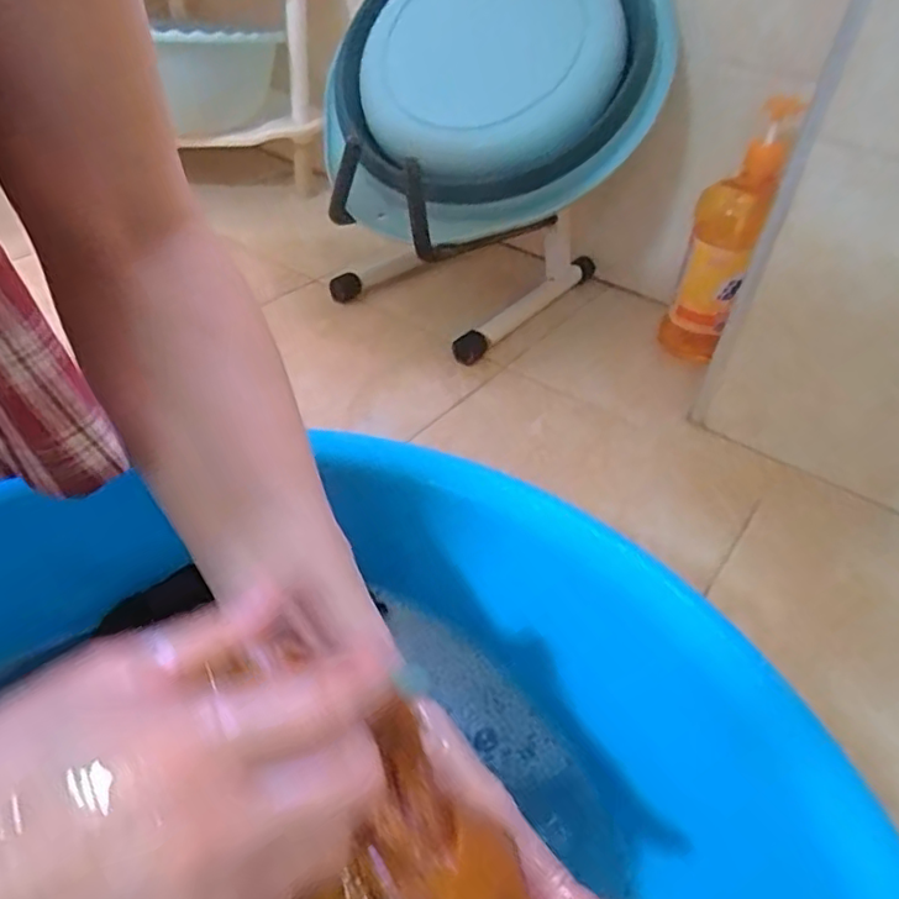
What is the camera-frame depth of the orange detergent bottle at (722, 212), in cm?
75.1
